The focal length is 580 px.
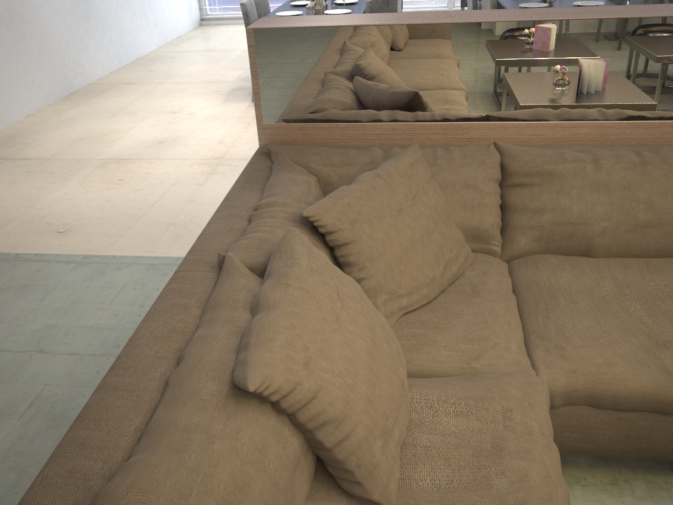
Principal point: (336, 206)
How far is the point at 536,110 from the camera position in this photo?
1870mm

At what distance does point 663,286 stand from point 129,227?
7.55 ft

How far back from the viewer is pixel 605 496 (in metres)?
1.44

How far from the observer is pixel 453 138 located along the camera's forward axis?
6.37 ft

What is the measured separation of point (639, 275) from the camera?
159 centimetres

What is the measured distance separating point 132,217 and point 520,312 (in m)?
2.10

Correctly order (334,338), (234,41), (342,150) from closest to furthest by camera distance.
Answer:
(334,338), (342,150), (234,41)

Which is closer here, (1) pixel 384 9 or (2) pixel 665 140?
(2) pixel 665 140

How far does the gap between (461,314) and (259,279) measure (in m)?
0.55

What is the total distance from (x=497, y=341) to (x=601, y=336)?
0.24 metres

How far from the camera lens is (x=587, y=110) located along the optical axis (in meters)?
1.85

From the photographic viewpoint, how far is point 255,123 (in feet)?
13.8

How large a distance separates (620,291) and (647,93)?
26.6 inches

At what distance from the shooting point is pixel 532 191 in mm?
1697

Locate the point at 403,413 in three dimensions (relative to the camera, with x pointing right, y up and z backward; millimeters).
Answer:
(128, -397, -1113)

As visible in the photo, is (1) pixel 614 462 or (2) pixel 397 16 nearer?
(1) pixel 614 462

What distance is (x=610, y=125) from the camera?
1859 mm

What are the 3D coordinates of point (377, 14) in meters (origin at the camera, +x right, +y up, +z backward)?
(0.14, 0.65, -1.97)

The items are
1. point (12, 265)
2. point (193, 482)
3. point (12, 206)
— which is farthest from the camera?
point (12, 206)

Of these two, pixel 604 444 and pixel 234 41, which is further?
pixel 234 41

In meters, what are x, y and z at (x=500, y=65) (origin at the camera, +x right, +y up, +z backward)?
(0.51, 0.44, -1.82)

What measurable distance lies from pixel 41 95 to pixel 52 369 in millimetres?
3575

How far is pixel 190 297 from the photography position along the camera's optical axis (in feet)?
3.94
